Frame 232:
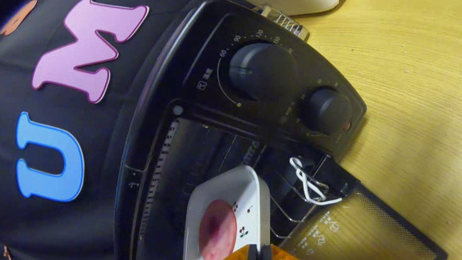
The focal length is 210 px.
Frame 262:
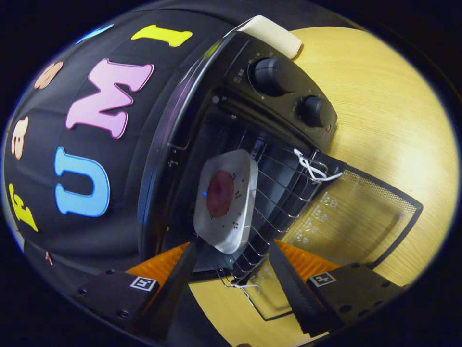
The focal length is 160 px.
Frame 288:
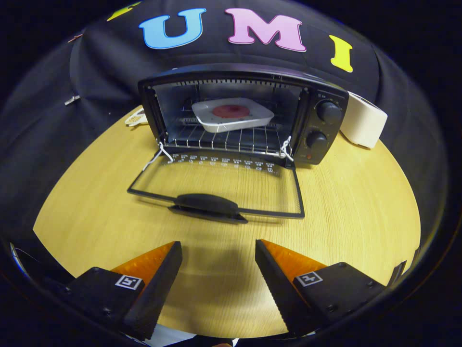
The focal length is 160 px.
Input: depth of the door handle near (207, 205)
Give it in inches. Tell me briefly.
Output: Depth: 7.8 inches.
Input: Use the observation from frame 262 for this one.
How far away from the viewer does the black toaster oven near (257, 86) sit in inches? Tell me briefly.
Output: Close to 3.8 inches.
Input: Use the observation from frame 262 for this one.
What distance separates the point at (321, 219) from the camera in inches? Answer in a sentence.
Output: I'd say 7.0 inches.
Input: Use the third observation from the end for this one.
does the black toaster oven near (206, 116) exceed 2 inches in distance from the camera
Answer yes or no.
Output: yes
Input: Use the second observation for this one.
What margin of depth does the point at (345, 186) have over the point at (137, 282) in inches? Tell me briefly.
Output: 4.2 inches more distance.
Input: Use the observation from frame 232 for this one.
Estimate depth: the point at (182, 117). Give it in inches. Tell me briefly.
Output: Approximately 4.5 inches.
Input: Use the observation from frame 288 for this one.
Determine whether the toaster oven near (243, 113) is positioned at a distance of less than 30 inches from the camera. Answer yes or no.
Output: yes
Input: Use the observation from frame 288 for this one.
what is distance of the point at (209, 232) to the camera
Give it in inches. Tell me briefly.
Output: Around 8.5 inches.
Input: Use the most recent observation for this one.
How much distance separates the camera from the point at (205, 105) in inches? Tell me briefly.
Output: About 12.6 inches from the camera.
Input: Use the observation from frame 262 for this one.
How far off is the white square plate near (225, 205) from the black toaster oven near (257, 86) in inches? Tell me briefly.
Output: 6.6 inches or so.
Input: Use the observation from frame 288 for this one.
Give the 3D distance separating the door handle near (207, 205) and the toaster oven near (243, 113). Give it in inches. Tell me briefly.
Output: About 8.4 inches.
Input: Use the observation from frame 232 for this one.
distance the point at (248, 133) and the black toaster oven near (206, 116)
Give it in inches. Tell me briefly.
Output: Approximately 1.2 inches.
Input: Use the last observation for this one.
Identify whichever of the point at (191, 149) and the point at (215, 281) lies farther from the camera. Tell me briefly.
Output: The point at (191, 149).
